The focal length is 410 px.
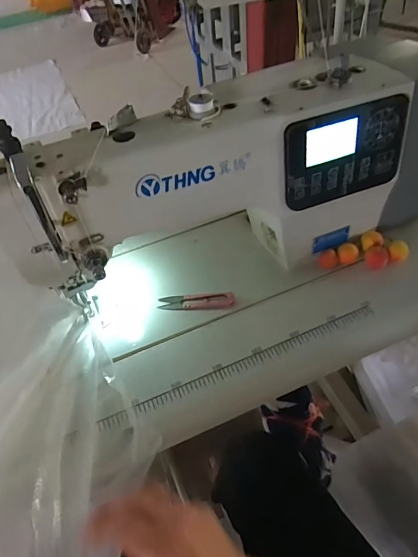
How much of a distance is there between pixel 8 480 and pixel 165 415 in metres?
0.157

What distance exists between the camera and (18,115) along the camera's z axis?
2.469 m

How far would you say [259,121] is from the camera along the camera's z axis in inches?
15.85

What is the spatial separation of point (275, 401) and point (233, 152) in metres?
0.386

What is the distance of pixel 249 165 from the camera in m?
0.423

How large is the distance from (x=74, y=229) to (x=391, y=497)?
635 mm

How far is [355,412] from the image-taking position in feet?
3.423

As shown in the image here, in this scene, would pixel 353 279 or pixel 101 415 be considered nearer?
pixel 101 415

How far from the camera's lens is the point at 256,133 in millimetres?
406

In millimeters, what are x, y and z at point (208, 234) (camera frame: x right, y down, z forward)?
(0, -67, 613)

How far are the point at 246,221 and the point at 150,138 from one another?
0.248 metres

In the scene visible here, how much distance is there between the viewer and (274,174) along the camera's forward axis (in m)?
0.436

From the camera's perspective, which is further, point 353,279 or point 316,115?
point 353,279

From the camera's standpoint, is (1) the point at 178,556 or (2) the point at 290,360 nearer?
(1) the point at 178,556

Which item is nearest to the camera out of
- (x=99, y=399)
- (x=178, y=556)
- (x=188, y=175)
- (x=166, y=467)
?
(x=178, y=556)

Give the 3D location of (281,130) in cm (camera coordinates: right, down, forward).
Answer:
(7.3, -14.9, 40.8)

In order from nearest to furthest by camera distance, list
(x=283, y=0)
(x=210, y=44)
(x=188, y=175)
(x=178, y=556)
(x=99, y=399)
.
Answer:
(x=178, y=556), (x=188, y=175), (x=99, y=399), (x=283, y=0), (x=210, y=44)

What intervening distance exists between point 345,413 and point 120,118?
93.8cm

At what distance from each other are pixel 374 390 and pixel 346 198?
0.744 metres

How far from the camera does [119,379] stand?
46.4 centimetres

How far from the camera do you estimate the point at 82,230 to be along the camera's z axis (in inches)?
16.14

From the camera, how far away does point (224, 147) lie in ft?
1.338

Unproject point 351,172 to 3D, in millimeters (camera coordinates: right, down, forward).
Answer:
(162, -121, 463)
